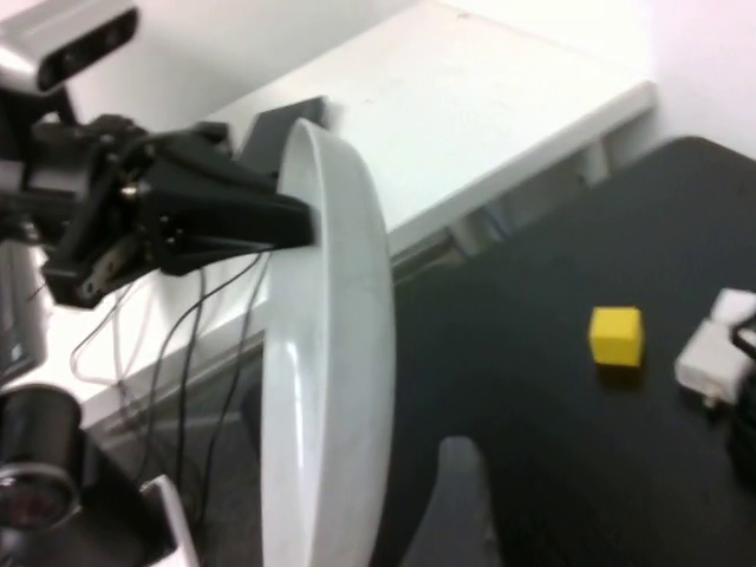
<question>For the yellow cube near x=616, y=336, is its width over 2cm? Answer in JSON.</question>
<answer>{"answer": true}</answer>
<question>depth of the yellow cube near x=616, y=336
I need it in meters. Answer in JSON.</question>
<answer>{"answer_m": 0.606}</answer>
